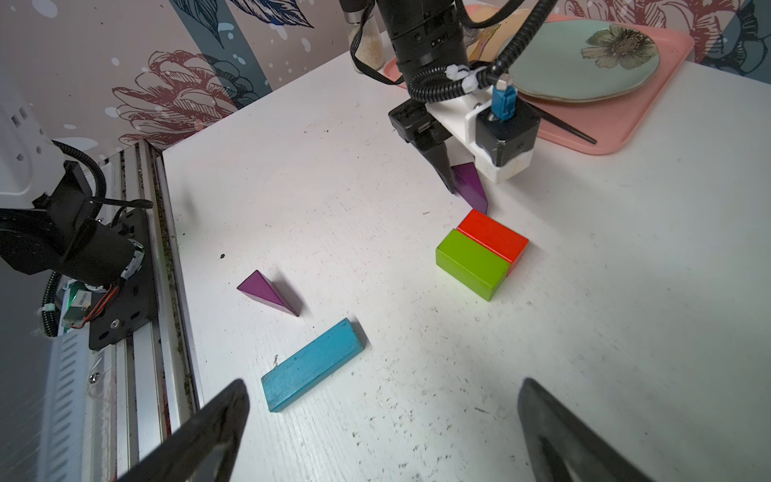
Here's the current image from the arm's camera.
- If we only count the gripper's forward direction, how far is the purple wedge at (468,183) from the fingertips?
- 22.5 cm
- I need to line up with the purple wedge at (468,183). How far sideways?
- right 9.0 cm
